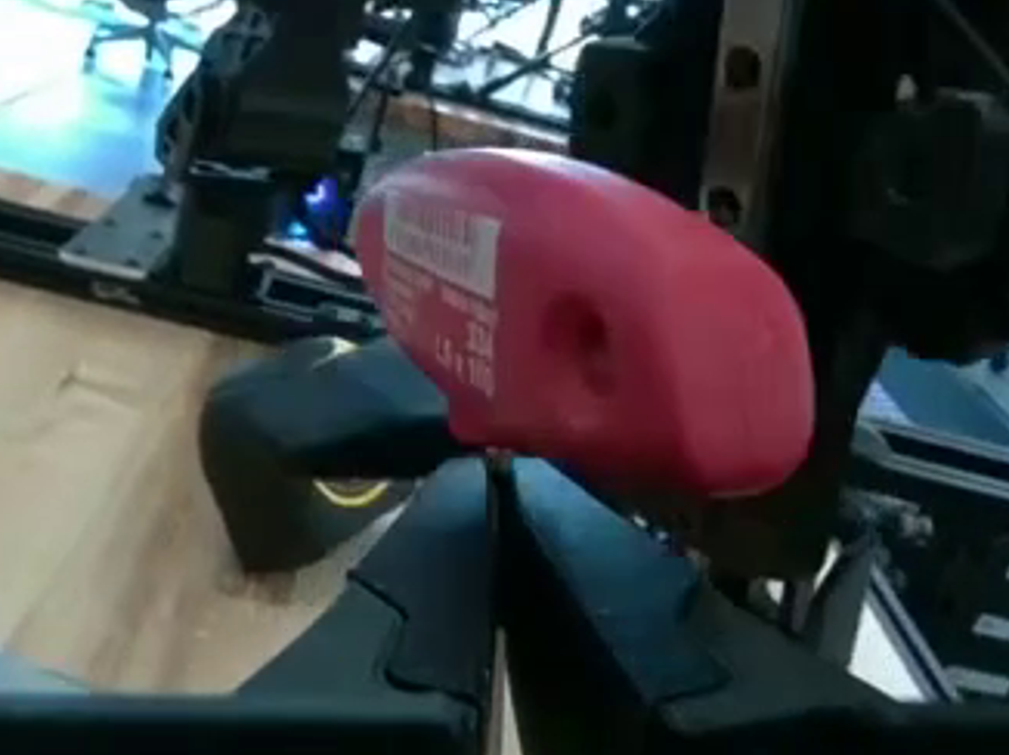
required jaw opening for the red handle at (595,323) ... 25 millimetres
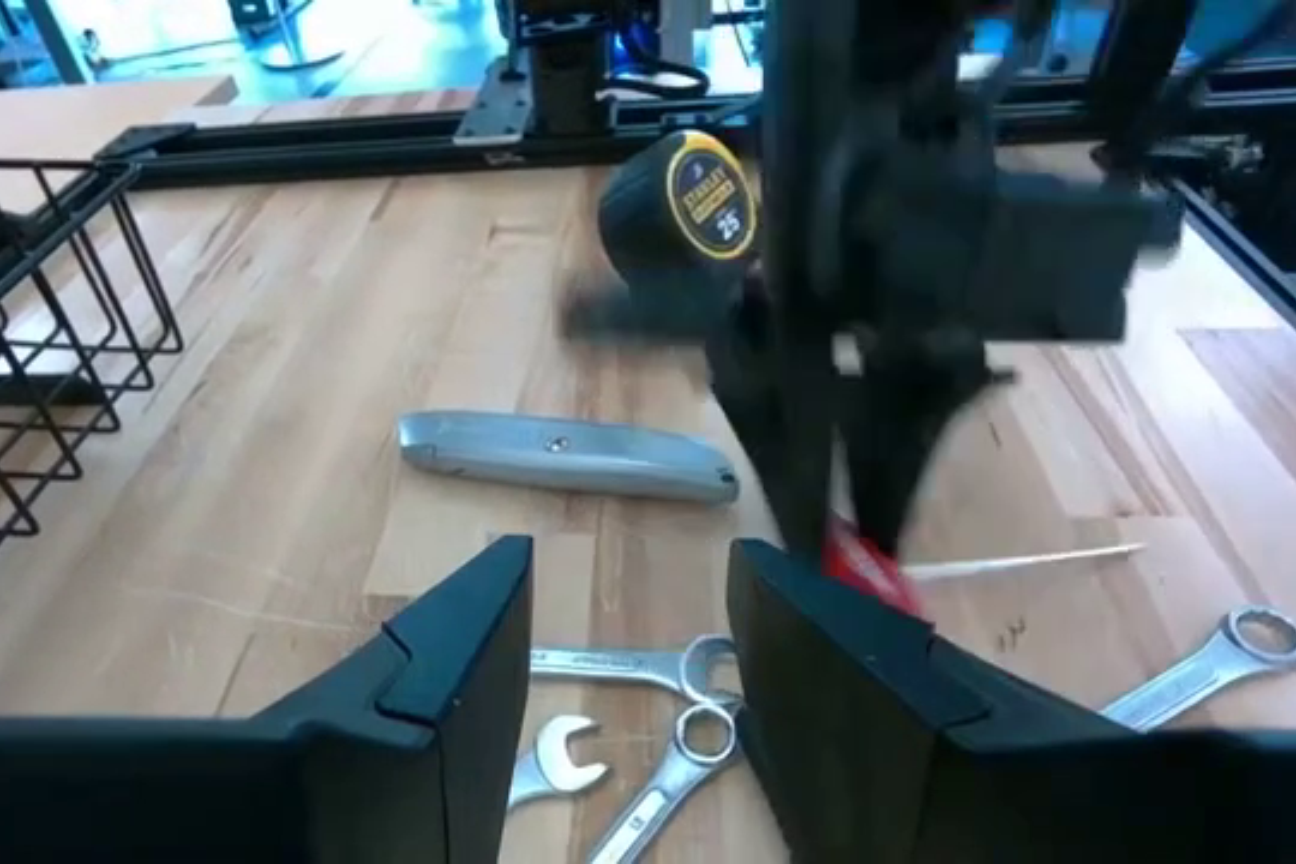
required jaw opening for the grey utility knife ... 29 millimetres
